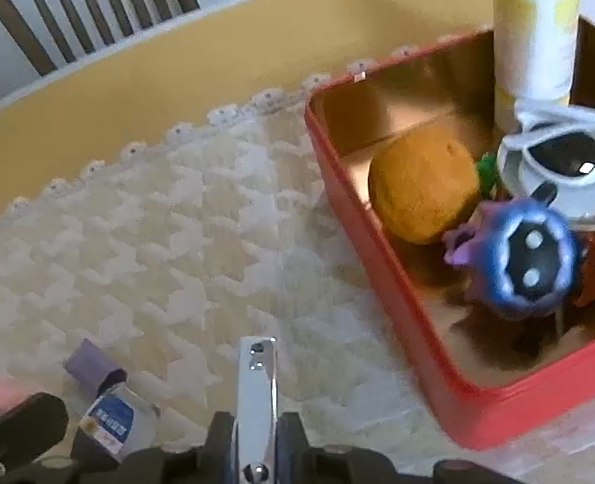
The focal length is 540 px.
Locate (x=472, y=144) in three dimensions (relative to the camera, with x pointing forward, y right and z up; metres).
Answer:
(0.316, 0.106, 0.060)

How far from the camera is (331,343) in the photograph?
258 mm

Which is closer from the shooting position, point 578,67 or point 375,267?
point 375,267

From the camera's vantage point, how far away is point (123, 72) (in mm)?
464

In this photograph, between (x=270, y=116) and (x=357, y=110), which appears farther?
(x=270, y=116)

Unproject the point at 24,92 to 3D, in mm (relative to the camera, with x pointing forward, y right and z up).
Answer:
(506, -281, 164)

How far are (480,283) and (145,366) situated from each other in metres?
0.17

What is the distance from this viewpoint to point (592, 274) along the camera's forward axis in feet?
0.68

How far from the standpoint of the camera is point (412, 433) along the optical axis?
22.2 cm

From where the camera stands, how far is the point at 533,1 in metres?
0.22

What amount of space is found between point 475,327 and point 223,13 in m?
0.38

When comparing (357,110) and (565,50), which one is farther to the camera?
(357,110)

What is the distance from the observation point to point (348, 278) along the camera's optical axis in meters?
0.28

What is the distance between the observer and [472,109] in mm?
319

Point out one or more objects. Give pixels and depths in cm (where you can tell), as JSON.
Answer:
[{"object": "nail clipper", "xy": [256, 410]}, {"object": "small bottle", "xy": [116, 421], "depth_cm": 23.8}, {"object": "red tin", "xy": [424, 311]}]

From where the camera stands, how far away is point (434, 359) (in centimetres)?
18.1

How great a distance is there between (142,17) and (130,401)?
98.2cm

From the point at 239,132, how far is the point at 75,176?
5.20 inches
